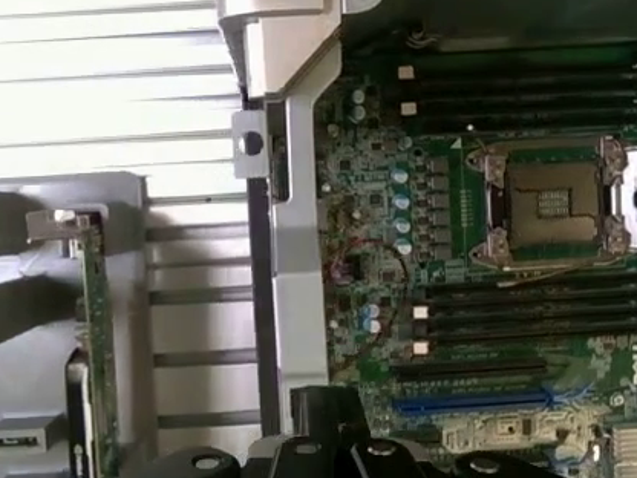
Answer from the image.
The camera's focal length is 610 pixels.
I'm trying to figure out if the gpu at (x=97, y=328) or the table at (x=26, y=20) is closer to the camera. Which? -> The gpu.
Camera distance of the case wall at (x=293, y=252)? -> Around 8.3 in.
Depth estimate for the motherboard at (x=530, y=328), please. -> Around 14.4 in.
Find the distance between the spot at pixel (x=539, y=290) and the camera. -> Around 14.3 in.
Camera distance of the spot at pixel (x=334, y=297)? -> Around 14.1 in.
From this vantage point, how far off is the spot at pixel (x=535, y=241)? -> Around 14.3 in.
